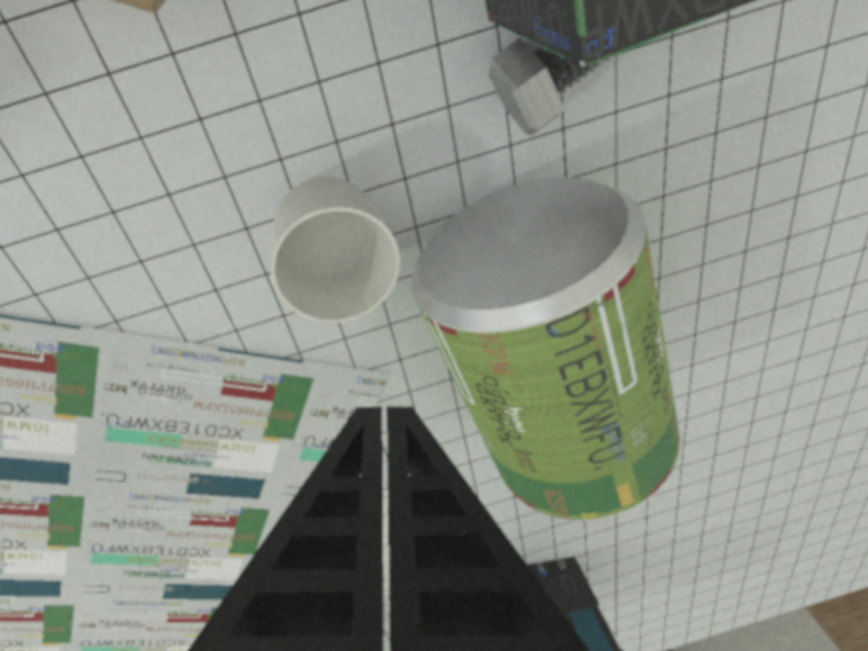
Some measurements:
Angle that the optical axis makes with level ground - 53°
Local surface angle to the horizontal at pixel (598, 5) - 0°
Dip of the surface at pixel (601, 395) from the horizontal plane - 4°
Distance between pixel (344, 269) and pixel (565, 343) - 8.8 centimetres
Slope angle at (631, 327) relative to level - 27°
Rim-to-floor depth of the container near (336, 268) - 2.7 centimetres
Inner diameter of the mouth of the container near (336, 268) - 3.9 centimetres
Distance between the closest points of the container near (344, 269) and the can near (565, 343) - 0.6 centimetres
